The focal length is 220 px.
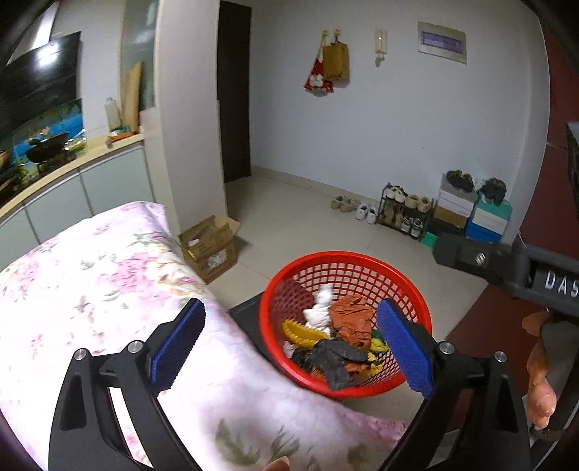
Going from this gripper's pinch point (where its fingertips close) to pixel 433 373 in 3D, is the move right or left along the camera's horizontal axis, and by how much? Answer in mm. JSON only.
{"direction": "right", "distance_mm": 50}

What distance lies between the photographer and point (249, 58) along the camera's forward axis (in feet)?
5.643

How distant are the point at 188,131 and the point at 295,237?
3.079 ft

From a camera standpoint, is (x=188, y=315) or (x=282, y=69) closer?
(x=188, y=315)

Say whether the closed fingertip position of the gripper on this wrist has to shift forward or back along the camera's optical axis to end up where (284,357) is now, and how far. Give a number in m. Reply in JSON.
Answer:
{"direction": "forward", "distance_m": 0.057}

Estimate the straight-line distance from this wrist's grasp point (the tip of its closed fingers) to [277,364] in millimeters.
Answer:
101

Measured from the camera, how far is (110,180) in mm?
833

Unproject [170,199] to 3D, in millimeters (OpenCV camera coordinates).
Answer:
(-581, -202, 967)

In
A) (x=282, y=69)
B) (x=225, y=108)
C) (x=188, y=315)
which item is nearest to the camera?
(x=188, y=315)

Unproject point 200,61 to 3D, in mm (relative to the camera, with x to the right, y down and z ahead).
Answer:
(-405, -819, 711)

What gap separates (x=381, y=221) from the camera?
1.647 metres

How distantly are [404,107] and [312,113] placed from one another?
818 mm

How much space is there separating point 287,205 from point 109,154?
1398 mm

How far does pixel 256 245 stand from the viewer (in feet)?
4.624

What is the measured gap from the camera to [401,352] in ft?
0.253

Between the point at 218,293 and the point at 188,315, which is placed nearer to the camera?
the point at 188,315

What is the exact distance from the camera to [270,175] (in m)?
2.384

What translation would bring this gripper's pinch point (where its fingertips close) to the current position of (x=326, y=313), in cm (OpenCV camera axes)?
(5.8, 7.8, 20.2)

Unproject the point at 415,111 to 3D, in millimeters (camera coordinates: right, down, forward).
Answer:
(931, -952, 1256)

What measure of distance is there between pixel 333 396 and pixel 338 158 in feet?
6.384

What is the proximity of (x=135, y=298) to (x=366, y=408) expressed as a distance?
33.21 inches

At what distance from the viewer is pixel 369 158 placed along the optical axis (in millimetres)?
1683

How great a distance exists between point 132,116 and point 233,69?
53.94 inches

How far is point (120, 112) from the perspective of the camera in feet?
3.239

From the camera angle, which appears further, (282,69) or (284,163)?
(284,163)

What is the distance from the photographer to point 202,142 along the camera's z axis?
95.1 centimetres

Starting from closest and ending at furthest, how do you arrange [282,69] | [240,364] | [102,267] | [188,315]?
1. [188,315]
2. [240,364]
3. [102,267]
4. [282,69]
